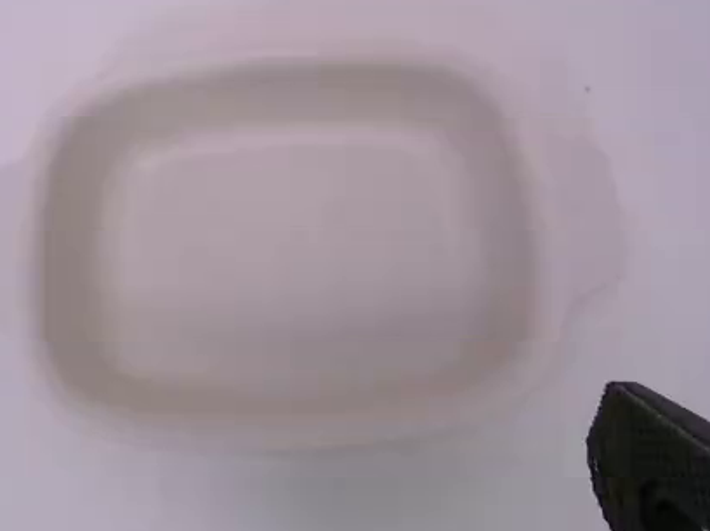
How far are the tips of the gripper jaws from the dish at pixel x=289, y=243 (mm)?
About 184 mm
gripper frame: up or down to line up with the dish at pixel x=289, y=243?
Down
